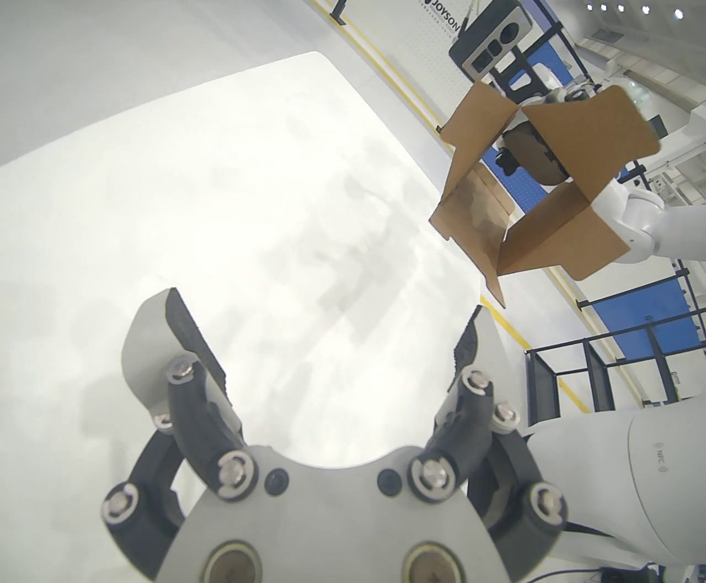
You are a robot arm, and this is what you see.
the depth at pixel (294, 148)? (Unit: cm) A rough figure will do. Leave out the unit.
37
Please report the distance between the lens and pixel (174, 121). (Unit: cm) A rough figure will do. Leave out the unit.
27
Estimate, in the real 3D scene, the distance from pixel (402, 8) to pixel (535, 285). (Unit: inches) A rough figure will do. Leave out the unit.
111
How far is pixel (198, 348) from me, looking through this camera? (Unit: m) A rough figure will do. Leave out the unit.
0.09
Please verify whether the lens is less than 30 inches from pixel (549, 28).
Nope
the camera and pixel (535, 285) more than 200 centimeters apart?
Yep
